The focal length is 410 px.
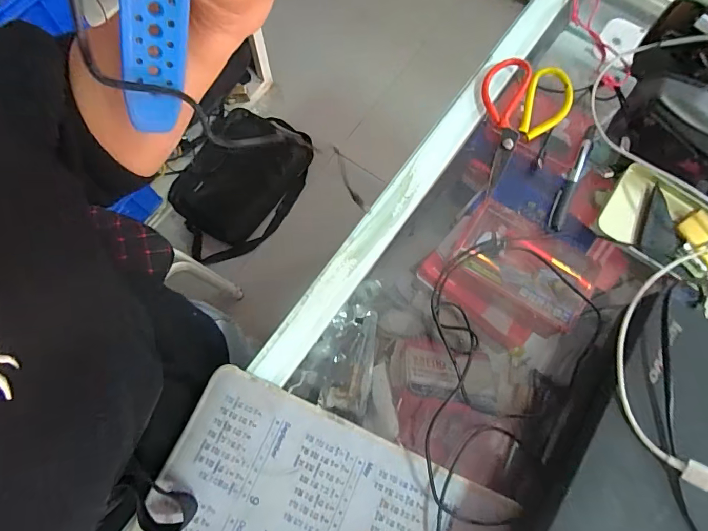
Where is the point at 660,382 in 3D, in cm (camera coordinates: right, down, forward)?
(22.9, 8.8, 30.8)

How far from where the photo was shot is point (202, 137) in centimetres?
135.2

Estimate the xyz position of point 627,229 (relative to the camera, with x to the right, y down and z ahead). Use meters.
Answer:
(0.271, -0.036, 0.406)

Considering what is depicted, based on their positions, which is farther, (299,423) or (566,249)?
(566,249)

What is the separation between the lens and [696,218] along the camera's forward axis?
1.319ft

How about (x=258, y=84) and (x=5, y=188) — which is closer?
(x=5, y=188)

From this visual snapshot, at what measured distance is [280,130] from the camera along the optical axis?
1.417 metres

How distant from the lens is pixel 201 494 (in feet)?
1.101

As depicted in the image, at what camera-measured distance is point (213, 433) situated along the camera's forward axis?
0.350 m

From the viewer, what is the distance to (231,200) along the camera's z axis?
4.407 feet

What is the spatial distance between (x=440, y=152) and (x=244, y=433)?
1.116 feet

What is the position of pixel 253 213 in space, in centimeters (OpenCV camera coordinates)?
(-32.9, -16.9, 133.7)

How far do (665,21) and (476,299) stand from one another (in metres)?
0.359

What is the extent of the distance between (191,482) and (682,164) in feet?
1.857

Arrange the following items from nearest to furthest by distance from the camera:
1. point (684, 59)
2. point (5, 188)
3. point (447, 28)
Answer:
point (5, 188) < point (684, 59) < point (447, 28)

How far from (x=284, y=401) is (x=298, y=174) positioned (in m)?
1.120

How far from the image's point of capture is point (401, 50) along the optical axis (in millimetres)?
1828

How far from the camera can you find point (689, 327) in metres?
0.324

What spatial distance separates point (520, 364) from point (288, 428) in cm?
46.3

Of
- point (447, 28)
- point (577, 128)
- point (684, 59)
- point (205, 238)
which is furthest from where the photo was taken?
point (447, 28)

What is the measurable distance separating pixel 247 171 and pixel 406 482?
1210 mm

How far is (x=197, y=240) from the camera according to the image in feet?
4.342

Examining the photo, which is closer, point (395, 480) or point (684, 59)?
point (395, 480)
